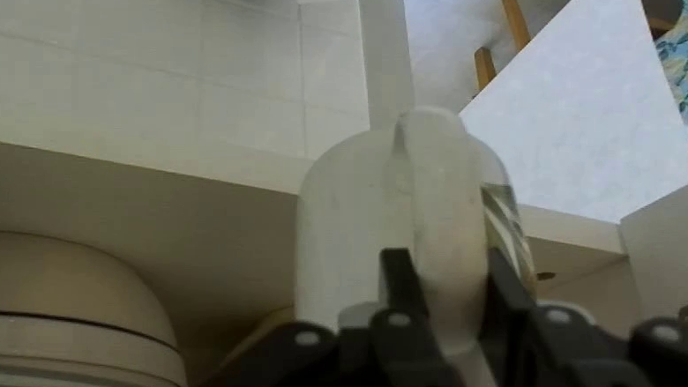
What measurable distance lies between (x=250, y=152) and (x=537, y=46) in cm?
44.3

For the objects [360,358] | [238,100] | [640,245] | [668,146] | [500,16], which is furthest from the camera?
[500,16]

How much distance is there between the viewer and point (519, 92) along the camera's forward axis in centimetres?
64.1

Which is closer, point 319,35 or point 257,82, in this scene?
point 257,82

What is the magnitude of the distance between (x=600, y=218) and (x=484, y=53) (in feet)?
6.682

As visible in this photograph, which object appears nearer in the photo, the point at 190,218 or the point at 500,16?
the point at 190,218

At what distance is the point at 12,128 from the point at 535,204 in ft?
1.491

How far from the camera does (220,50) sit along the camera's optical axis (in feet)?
2.161

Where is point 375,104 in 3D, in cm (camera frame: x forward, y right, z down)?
(71.4, 3.4, -9.8)

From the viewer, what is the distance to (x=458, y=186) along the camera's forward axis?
0.544 ft

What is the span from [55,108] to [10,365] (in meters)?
0.358

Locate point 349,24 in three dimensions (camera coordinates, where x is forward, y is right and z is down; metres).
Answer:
(0.761, 0.006, -0.197)

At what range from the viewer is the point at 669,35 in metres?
1.745

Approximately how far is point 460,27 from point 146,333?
85.62 inches

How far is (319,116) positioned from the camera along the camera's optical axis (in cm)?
67.8

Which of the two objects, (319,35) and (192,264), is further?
(319,35)

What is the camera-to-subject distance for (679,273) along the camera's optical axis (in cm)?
32.9

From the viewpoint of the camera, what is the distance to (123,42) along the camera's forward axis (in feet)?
2.002

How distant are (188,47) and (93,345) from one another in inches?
16.99

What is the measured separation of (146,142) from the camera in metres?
0.251

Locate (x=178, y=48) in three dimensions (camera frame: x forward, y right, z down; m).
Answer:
(0.637, -0.163, -0.143)

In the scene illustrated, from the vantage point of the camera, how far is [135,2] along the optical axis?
2.083 ft

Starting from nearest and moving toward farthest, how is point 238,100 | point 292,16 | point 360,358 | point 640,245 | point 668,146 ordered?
point 360,358, point 640,245, point 668,146, point 238,100, point 292,16
